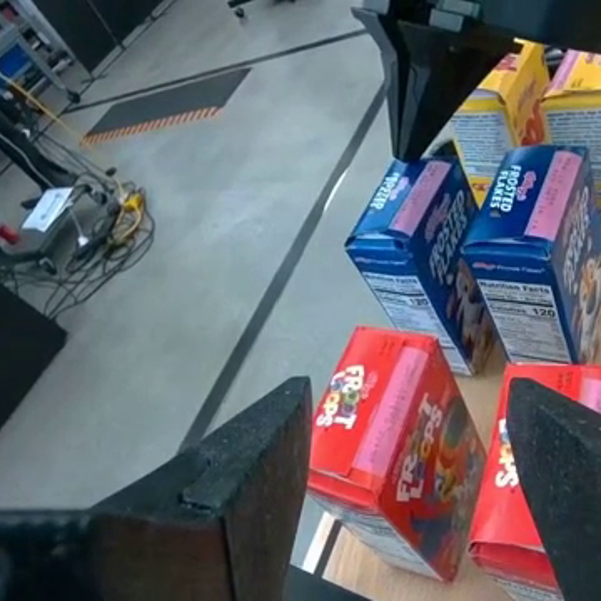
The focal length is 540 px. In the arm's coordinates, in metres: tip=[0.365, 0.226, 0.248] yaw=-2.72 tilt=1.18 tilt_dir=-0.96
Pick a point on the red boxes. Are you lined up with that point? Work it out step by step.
Red boxes: pixel (391, 443)
Where the gripper would land if lowered vertically: (511, 542)
Gap right in the image ≈ -0.038 m
Gap up in the image ≈ 0.043 m
Image right, in the arm's axes = (cos(yaw), sin(yaw)) = (cos(-2.72), sin(-2.72)) = (-0.912, -0.409)
Image up, in the arm's axes = (-sin(yaw), cos(yaw)) = (0.409, -0.912)
Move = gap right × image right + gap up × image up = -0.038 × (-0.912, -0.409) + 0.043 × (0.409, -0.912) = (0.052, -0.024) m
Target = tip + move = (0.365, 0.226) + (0.052, -0.024) = (0.417, 0.202) m
Length of the move = √(0.052² + (-0.024)²) = 0.057 m
Lined up (within 0.02 m)? 0.057 ≥ 0.02, so no
